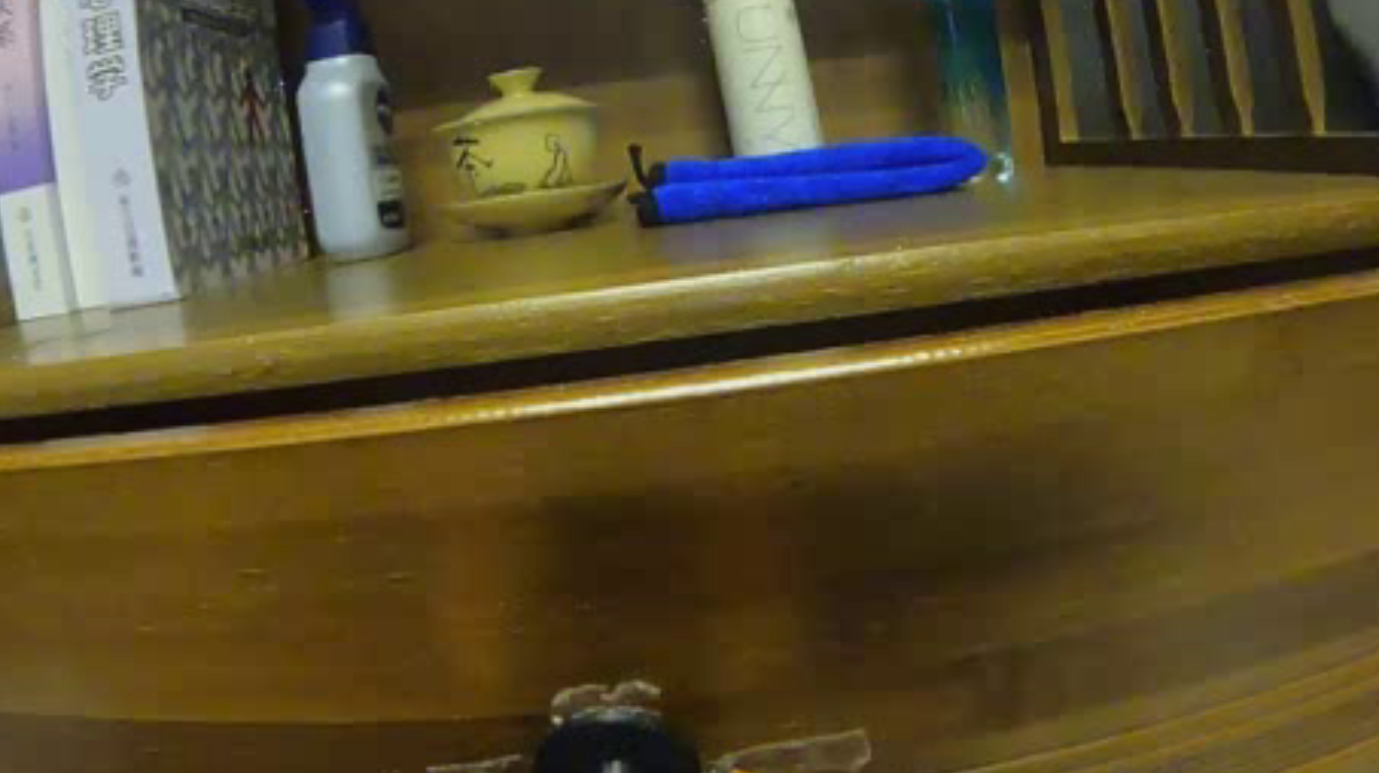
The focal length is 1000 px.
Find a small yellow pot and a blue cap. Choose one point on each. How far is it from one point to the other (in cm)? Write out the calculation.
Small yellow pot: at (512, 147), depth: about 43.6 cm
Blue cap: at (336, 31), depth: about 42.7 cm
Difference across the image: about 10.6 cm
Depth difference = 43.6 - 42.7 = 0.9 cm
Distance = sqrt(difference across the image^2 + depth difference^2) = sqrt(10.6^2 + 0.9^2) = 10.6 cm
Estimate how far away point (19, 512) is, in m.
0.165
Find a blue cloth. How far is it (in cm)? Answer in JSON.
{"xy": [917, 162], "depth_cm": 39.3}
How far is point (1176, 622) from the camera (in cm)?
15.7
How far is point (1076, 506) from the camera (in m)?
0.153
